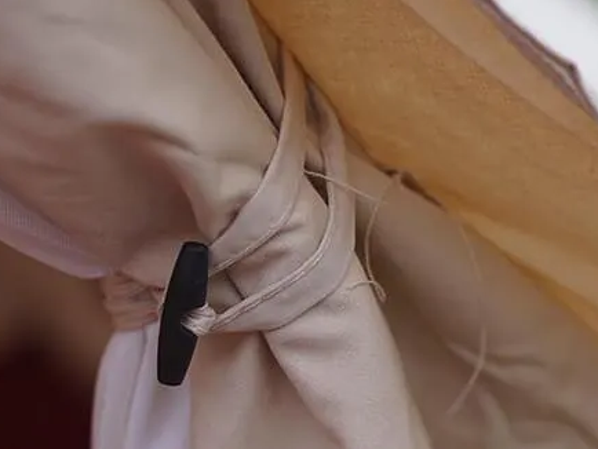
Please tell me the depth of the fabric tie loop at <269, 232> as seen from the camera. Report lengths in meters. 0.544 m
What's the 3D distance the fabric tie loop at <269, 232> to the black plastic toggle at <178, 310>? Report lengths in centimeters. 3.3 cm
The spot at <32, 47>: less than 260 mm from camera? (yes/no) no
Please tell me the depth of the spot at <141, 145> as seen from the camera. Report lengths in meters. 0.528 m
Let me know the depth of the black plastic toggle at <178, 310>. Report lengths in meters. 0.542 m
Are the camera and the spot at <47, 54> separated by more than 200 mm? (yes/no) yes
